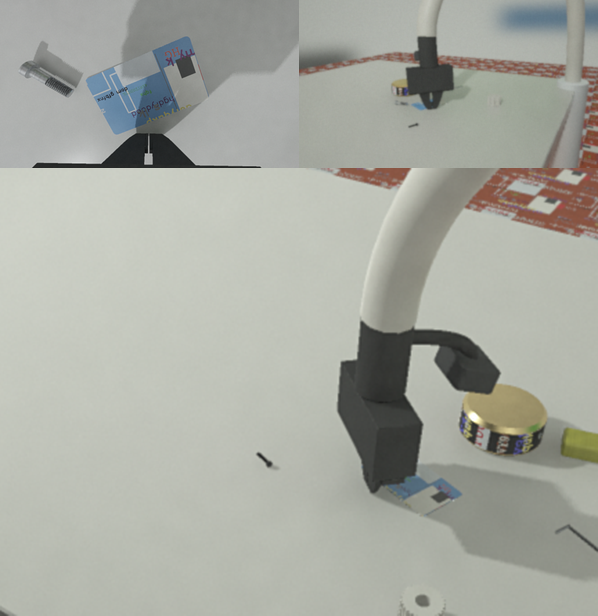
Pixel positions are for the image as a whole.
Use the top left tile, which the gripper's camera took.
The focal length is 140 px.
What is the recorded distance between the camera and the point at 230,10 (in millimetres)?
101

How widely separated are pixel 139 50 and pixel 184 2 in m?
0.05

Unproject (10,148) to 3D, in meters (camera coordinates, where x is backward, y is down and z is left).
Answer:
(-0.126, 0.057, 0.122)

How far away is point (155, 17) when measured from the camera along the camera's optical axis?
0.332ft

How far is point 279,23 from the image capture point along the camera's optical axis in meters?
0.10

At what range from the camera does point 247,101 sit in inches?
4.71

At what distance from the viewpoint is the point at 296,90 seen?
0.387ft

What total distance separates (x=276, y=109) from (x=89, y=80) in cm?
15.7

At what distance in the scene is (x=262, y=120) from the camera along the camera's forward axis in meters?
0.12

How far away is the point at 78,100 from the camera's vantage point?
4.56 inches

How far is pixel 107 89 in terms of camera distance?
0.371 ft

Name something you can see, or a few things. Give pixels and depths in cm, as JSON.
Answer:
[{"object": "card", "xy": [149, 86], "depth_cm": 11.3}, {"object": "bolt", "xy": [44, 78], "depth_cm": 10.1}]

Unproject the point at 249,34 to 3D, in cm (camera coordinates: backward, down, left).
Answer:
(-10.6, -3.6, -7.4)
